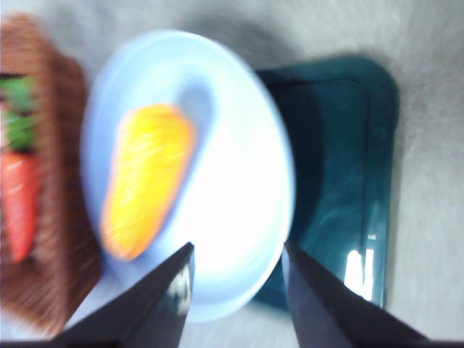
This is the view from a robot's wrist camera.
Question: side-to-side offset of the plate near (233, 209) from fingertips
Use cm. Positive means right.
Answer: -0.4

Question: Does the red vegetable appear on the left or right relative to the tool tip?
Answer: left

Question: Please estimate how far the red vegetable lies ahead of the gripper tips along its pointing axis. Use cm.
Answer: 21.4

Question: In the direction the gripper is pointing, how far off is the plate? Use cm.
Answer: 10.1

